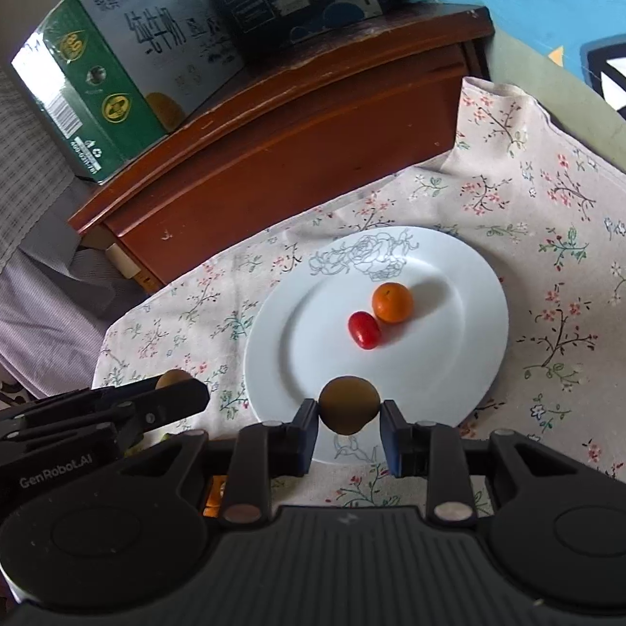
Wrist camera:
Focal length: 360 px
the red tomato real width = 2.1 cm
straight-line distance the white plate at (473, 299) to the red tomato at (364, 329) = 7.9 cm
